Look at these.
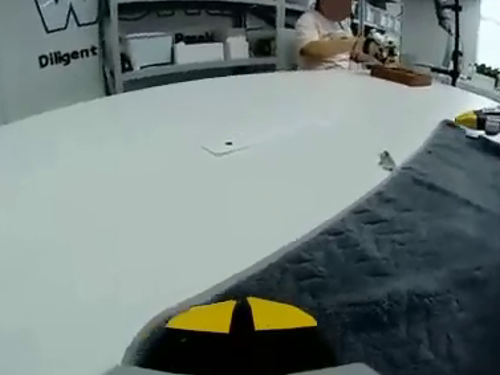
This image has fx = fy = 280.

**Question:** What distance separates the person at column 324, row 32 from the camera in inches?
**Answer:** 56.1 inches

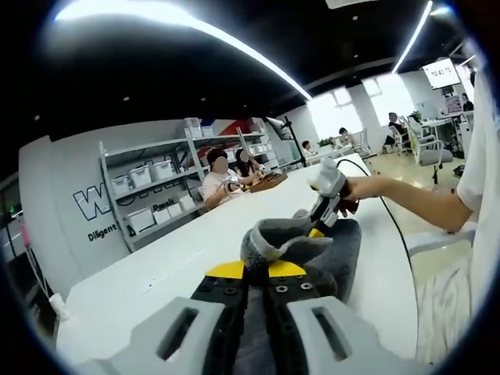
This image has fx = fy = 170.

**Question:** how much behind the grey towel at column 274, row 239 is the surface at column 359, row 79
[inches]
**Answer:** 149.9 inches

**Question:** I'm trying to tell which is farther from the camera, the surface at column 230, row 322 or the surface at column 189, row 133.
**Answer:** the surface at column 189, row 133

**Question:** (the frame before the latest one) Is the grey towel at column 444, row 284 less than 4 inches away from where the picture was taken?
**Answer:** nope

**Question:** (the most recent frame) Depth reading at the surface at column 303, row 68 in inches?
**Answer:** 133.9 inches

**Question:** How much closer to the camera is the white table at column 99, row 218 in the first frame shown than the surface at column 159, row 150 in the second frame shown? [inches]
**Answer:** 87.7 inches

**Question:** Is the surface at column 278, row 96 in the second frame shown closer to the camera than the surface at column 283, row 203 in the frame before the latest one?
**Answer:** nope

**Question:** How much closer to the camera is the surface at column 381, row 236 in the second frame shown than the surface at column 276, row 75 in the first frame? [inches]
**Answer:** 30.7 inches

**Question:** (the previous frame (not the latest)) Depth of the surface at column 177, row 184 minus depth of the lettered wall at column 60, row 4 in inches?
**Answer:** -50.6 inches

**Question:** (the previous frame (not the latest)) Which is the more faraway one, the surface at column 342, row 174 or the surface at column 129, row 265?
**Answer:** the surface at column 342, row 174

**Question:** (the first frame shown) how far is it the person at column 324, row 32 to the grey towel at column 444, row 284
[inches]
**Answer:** 64.0 inches

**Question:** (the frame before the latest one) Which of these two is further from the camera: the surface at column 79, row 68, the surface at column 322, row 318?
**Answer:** the surface at column 79, row 68

